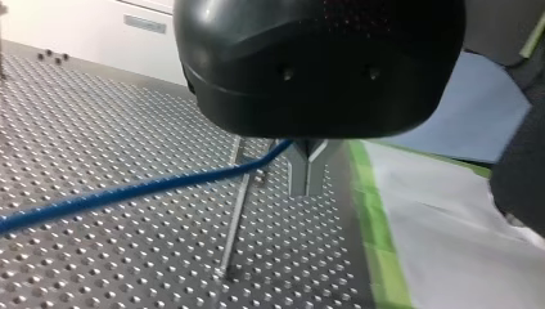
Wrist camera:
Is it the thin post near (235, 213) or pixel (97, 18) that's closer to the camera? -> thin post near (235, 213)
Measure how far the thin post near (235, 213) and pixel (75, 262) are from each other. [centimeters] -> 14.5
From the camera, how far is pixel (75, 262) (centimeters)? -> 33.8
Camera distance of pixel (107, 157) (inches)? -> 19.1
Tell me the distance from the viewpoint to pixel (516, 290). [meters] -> 0.484
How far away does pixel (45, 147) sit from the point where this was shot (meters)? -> 0.469
